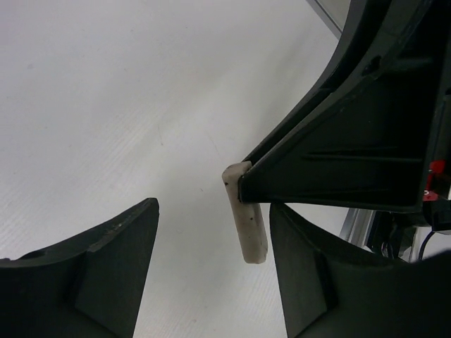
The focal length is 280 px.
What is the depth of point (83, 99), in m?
0.271
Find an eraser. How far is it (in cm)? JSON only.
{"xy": [248, 222], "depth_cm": 14.7}
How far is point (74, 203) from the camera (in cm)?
25.1
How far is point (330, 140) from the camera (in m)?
0.122
